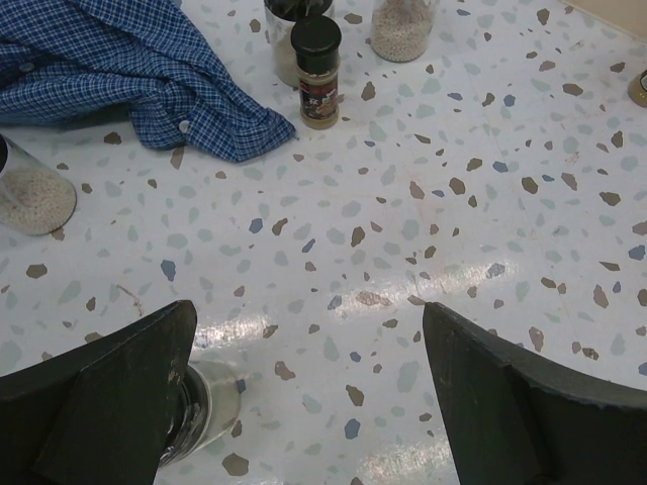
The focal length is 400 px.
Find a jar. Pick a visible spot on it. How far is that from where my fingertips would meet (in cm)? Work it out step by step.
Where the fingertips would meet: pixel (308, 310), depth ~ 14.8 cm
Jar: pixel (402, 22), depth ~ 38.7 cm
Ahead = object depth - fingertip depth = 38.7 - 14.8 = 23.9 cm
Right of the fingertips ~ 8.0 cm
Down from the fingertips ~ -24.5 cm
Straight-line distance = sqrt(ahead**2 + right**2 + down**2) = sqrt(23.9**2 + 8.0**2 + (-24.5)**2) = 35.1 cm
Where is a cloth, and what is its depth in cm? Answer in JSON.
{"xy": [77, 58], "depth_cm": 37.2}
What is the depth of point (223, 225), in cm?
37.2
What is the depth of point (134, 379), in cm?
9.9
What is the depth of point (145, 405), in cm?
10.6
